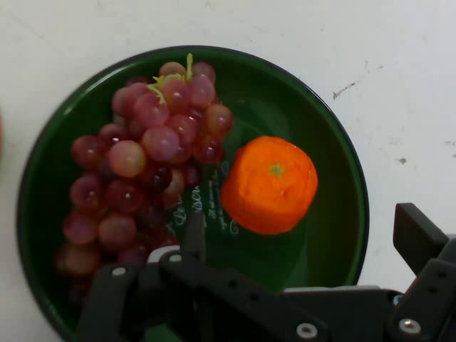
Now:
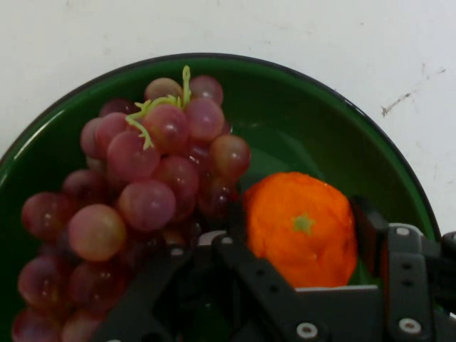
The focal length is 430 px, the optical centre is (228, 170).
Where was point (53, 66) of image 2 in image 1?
[86, 51]
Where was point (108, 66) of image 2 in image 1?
[128, 53]
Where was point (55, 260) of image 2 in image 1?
[96, 178]
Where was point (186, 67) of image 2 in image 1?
[189, 54]
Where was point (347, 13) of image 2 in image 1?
[312, 21]
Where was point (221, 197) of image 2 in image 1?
[210, 148]
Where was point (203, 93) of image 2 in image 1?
[201, 74]
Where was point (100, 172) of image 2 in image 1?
[125, 126]
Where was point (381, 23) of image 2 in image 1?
[337, 30]
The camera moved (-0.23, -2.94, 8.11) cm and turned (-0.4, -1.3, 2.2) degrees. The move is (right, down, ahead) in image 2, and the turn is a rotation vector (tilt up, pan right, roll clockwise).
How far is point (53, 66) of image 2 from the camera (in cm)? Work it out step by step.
Same point in image 1: (86, 51)
Lens distortion: small
With the camera's turn undone = (86, 51) rotated by (0.4, 1.3, -2.2) degrees = (92, 54)
Disparity in x = 92 − 53 = 39 px
Pixels from centre = 92 − 228 = -136 px
Depth = (focal length × move right − pixels from centre × move ahead) ÷ disparity = (430 × (-0.23) − (-136) × 8.11) ÷ 39 = (-98.9 − (-1102.96)) ÷ 39 = 1004.06 ÷ 39 = 25.7 cm
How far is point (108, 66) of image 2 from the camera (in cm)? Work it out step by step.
Same point in image 1: (128, 53)
Lens distortion: small
With the camera's turn undone = (128, 53) rotated by (0.4, 1.3, -2.2) degrees = (134, 54)
Disparity in x = 134 − 108 = 26 px
Pixels from centre = 134 − 228 = -94 px
Depth = (focal length × move right − pixels from centre × move ahead) ÷ disparity = (430 × (-0.23) − (-94) × 8.11) ÷ 26 = (-98.9 − (-762.34)) ÷ 26 = 663.44 ÷ 26 = 25.5 cm
